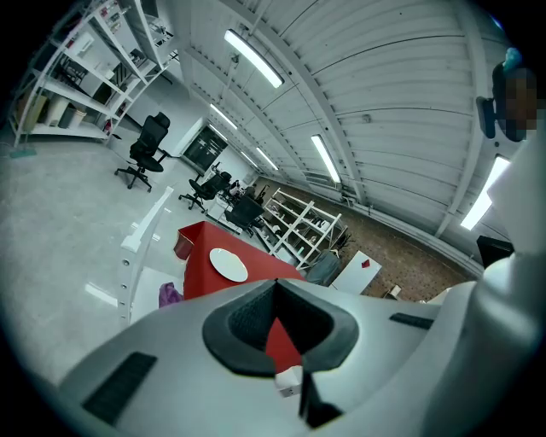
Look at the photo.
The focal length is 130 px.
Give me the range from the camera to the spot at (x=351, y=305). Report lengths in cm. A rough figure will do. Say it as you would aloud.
six centimetres
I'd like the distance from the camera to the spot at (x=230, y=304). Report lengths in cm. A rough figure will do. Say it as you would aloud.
seven centimetres
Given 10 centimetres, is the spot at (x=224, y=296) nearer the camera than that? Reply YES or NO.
YES
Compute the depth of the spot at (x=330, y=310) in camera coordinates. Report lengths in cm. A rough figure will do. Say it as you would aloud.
six centimetres
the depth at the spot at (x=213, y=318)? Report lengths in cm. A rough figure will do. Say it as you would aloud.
five centimetres
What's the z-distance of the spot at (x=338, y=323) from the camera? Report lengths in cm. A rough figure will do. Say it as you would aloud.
five centimetres
